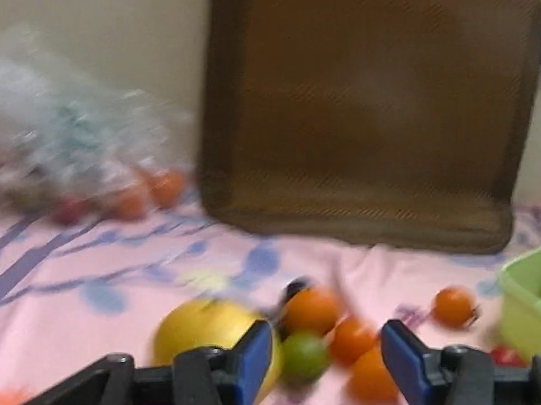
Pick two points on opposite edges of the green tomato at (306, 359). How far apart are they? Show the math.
Physical span ≈ 3.0 cm
Endpoints: (306, 333), (306, 386)
Span in pixels = 386 − 333 = 53 px
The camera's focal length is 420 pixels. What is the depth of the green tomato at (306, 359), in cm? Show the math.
Distance = focal length × physical span ÷ span in pixels = 420 × 3.0 ÷ 53 = 23.8 cm
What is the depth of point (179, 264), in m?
0.30
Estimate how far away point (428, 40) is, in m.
0.40
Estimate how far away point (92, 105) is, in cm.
33.8
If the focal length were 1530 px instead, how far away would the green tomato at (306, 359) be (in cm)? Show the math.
Distance = focal length × physical span ÷ span in pixels = 1530 × 3.0 ÷ 53 = 86.6 cm
